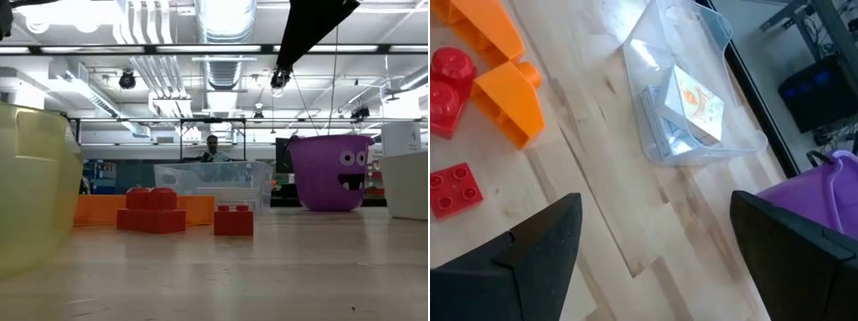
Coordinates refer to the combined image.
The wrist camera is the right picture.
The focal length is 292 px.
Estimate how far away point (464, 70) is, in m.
0.22
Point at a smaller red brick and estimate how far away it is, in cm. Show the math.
Position in the image: (450, 189)
Edge pixels: (442, 169), (460, 211)
Apparent size = sqrt((460 - 442)**2 + (211 - 169)**2) = 46 px
Real size ~ 3.3 cm
Depth = focal length * real size / apparent size = 292 * 3.3 / 46 = 20.9 cm
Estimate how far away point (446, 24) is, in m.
0.26
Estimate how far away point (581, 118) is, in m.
0.31
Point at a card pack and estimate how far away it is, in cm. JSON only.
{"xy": [694, 106], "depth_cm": 35.6}
